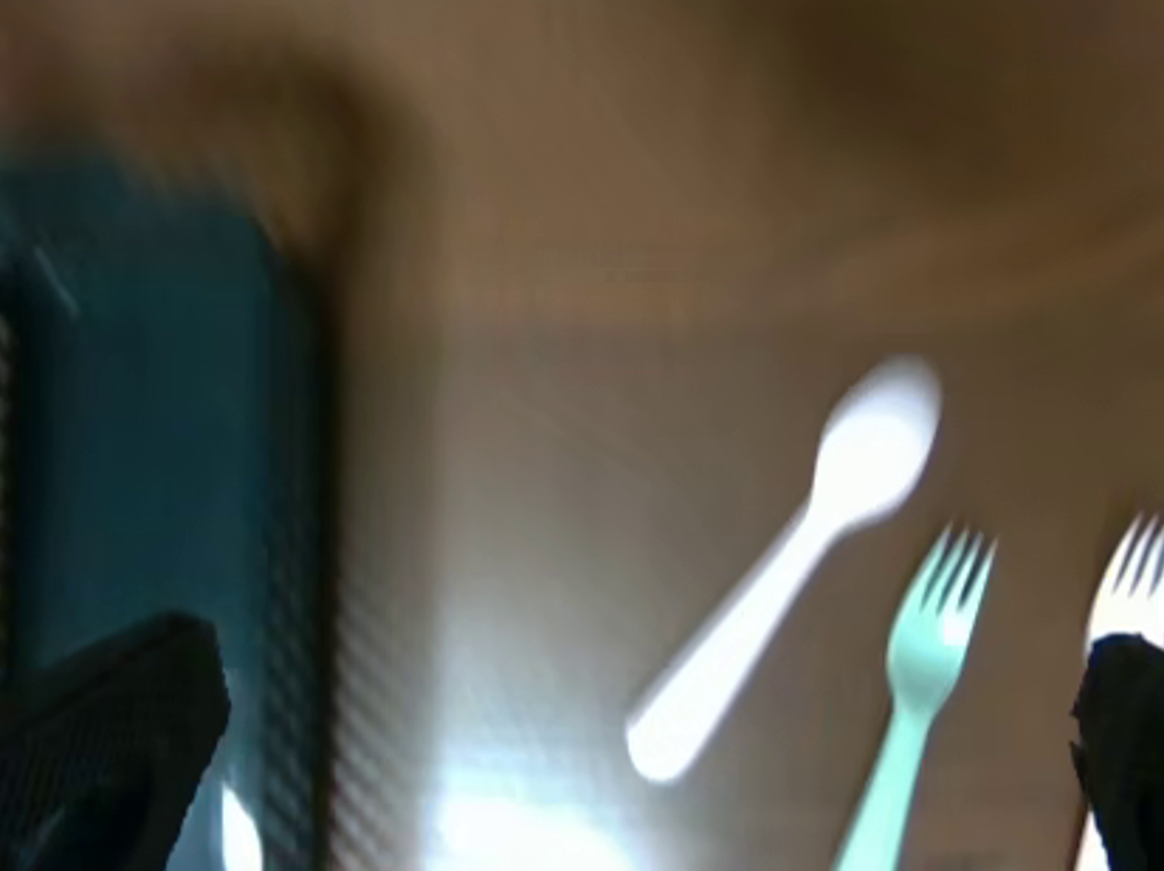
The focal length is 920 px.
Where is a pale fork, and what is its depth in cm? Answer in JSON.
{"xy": [1137, 593], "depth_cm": 30.4}
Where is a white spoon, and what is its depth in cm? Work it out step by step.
Location: (886, 415)
Edges: (655, 779), (927, 368)
Size in pixels = sqrt((927 - 655)**2 + (779 - 368)**2) = 493 px
True size ~ 16.7 cm
Depth = focal length * true size / size in pixels = 920 * 16.7 / 493 = 31.2 cm
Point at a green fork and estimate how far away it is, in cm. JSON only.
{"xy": [937, 618], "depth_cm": 30.6}
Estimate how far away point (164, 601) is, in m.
0.311
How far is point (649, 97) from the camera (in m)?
0.316
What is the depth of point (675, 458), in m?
0.313
